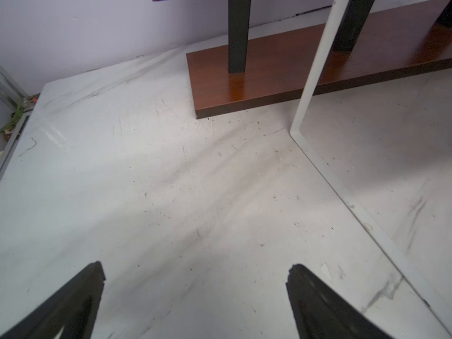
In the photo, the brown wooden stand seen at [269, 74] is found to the right of the gripper.
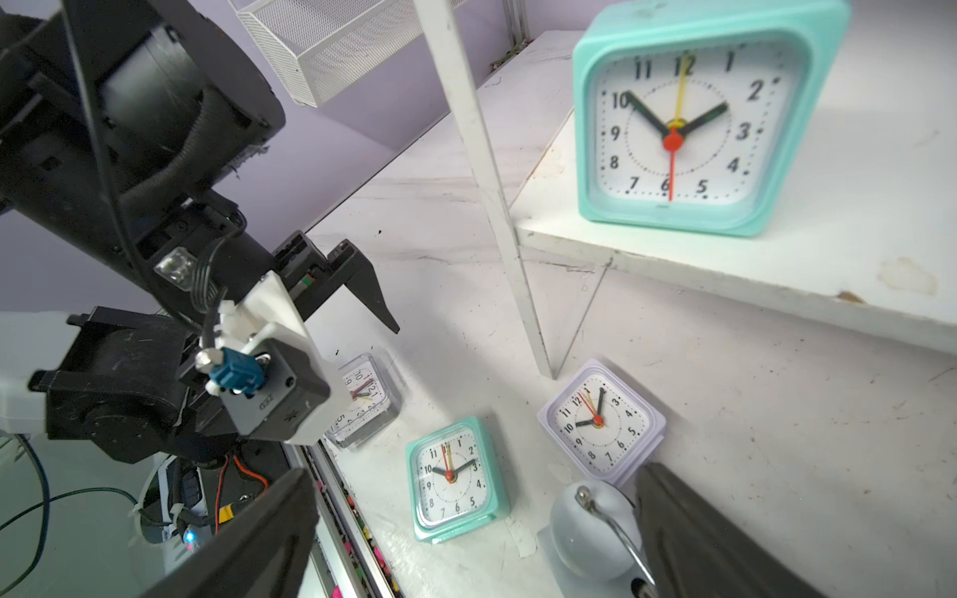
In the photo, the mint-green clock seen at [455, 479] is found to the left of the gripper.
